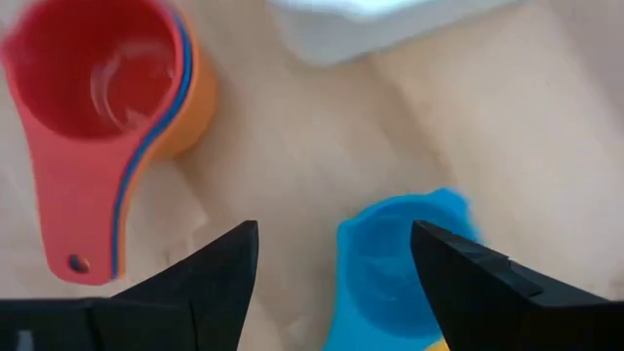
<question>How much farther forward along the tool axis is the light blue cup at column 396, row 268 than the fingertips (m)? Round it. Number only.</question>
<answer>0.06</answer>
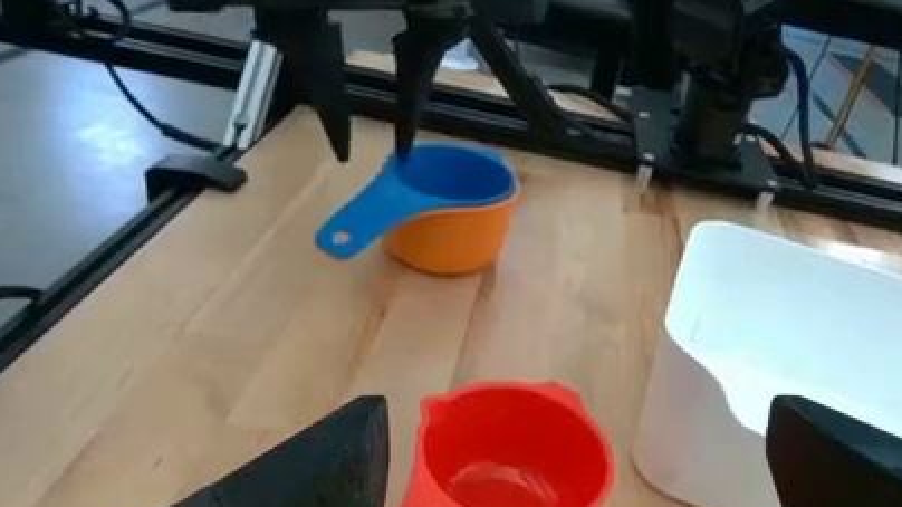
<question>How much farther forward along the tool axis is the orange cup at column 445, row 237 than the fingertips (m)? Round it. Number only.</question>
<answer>0.32</answer>
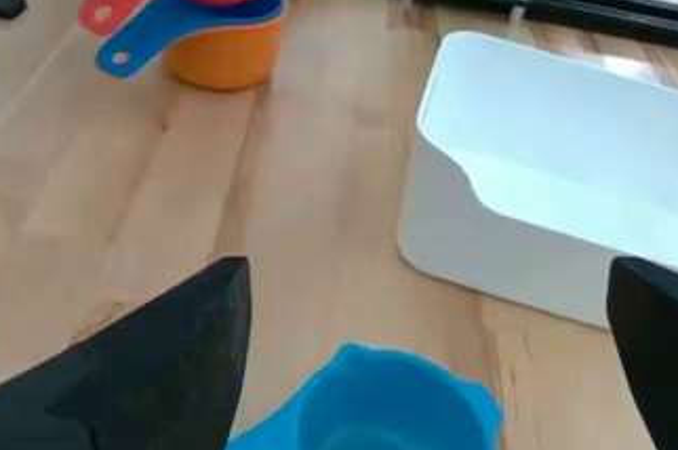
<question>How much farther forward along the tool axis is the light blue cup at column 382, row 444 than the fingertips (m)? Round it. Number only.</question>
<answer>0.12</answer>
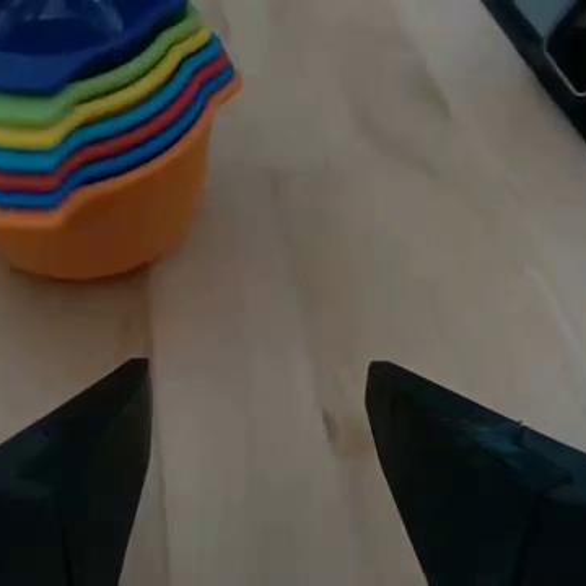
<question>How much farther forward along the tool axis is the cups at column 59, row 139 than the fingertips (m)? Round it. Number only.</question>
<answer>0.03</answer>
